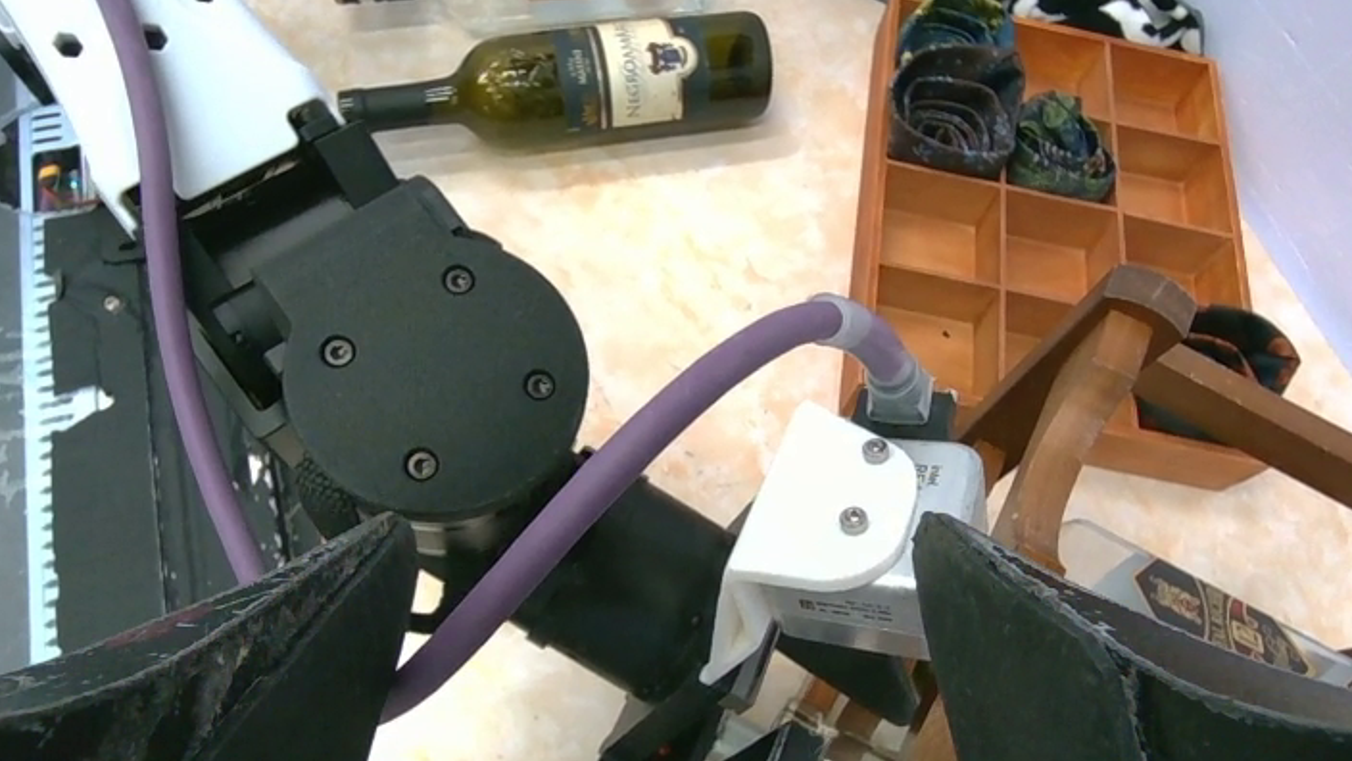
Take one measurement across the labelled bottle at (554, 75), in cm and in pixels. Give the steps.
Actual size ≈ 7.2 cm
Opposite edges: (550, 31), (562, 143)
Size in the image = √((562 - 550)² + (143 - 31)²) = 113 px
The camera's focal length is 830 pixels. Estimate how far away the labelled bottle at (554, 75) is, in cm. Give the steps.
Distance from the camera = focal length × actual size / size in the image = 830 × 7.2 / 113 = 52.9 cm
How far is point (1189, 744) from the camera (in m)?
0.070
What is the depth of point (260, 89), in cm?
21.3
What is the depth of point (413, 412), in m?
0.156
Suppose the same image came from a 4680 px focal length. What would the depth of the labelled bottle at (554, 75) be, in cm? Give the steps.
Distance from the camera = focal length × actual size / size in the image = 4680 × 7.2 / 113 = 298.2 cm
